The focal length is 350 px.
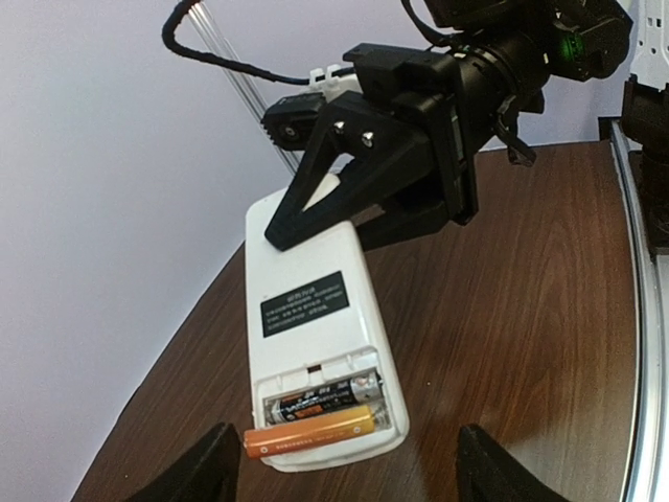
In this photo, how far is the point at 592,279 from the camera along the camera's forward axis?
0.302 m

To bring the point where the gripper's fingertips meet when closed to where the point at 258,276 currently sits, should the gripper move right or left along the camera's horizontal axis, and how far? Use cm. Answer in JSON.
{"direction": "left", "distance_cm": 3.7}

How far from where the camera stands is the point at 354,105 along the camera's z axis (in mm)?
157

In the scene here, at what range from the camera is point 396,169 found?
5.36 inches

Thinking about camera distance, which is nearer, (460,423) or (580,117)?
(460,423)

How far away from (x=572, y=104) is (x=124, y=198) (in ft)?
2.644

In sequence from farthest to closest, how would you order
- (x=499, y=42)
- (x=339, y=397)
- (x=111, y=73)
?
(x=111, y=73) > (x=499, y=42) > (x=339, y=397)

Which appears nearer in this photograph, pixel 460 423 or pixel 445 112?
pixel 445 112

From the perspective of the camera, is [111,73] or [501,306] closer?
[501,306]

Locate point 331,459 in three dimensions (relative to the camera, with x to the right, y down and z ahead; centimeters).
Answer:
(-0.4, 6.4, 10.2)

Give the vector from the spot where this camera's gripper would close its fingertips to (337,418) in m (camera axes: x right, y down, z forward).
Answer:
(-0.003, -0.003, 0.010)

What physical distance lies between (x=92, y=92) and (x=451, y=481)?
792 mm

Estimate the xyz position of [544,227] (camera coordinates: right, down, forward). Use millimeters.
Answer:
(246, -42, 382)

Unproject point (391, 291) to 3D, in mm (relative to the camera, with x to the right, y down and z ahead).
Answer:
(60, 37, 436)

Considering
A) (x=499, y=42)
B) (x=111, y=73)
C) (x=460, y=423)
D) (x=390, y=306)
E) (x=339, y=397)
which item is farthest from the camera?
(x=111, y=73)

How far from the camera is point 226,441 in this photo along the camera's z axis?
0.084m

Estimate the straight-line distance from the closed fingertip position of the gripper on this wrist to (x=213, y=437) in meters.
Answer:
0.038

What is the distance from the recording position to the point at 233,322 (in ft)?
1.805

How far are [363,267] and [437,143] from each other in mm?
59

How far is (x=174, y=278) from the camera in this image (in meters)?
0.644

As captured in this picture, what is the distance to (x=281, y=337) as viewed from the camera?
128 millimetres

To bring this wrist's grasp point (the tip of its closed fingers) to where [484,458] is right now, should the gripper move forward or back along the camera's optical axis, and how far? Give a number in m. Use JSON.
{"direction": "back", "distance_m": 0.022}

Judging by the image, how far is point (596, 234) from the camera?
0.334 meters

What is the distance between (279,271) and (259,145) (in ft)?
2.438

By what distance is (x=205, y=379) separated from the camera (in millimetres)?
482

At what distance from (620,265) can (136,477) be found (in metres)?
0.685

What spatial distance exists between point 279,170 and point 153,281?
0.420m
